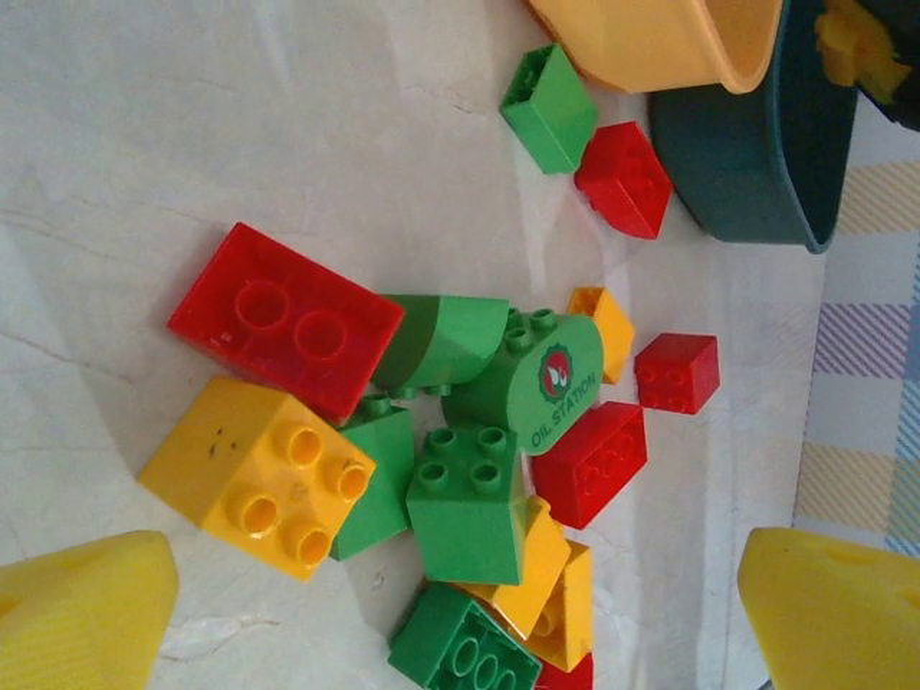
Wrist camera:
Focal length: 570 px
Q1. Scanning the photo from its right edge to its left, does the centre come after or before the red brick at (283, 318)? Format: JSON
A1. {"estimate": "before"}

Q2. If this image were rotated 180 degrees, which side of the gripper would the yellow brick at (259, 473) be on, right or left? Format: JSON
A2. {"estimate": "right"}

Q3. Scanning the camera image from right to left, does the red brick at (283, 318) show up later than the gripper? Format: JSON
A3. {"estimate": "yes"}

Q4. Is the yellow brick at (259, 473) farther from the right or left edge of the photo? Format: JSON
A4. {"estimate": "right"}

